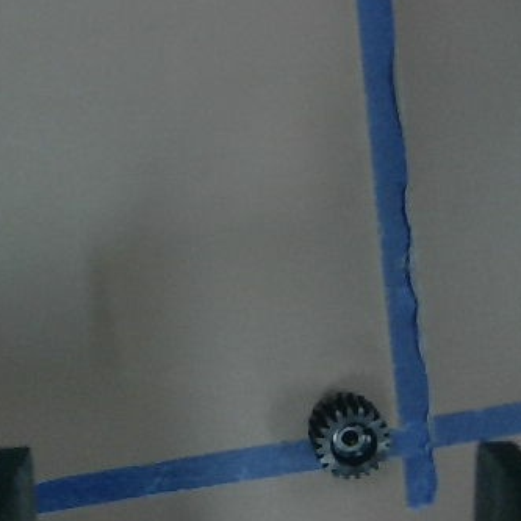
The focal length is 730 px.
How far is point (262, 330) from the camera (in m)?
0.21
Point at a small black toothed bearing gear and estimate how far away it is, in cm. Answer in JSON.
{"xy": [348, 431], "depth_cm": 20.7}
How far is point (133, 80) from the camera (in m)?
0.20
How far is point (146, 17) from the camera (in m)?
0.20
